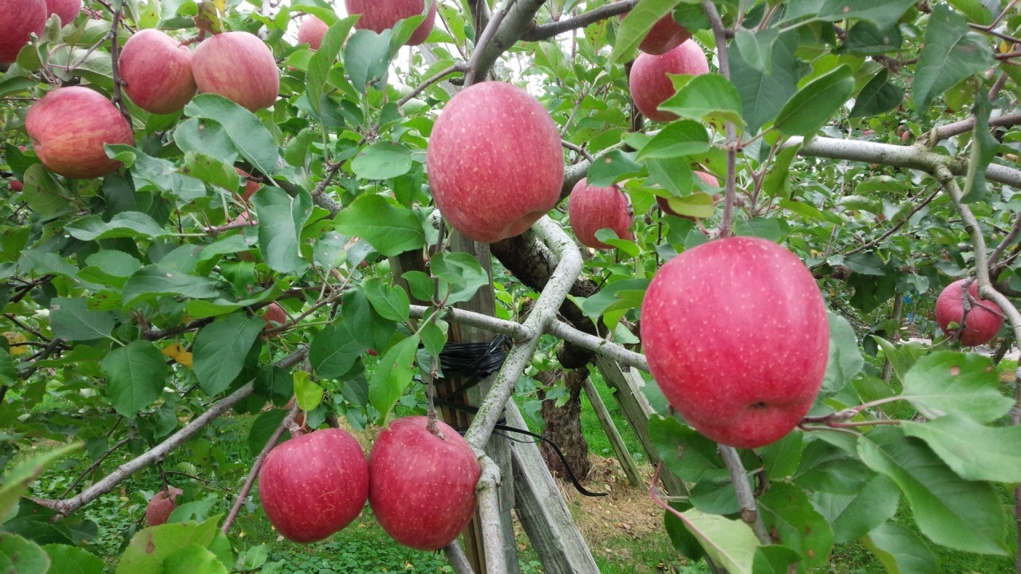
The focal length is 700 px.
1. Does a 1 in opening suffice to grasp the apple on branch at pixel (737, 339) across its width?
no
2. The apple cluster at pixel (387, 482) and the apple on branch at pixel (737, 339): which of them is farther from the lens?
apple cluster
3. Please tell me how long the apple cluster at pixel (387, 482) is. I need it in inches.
6.3
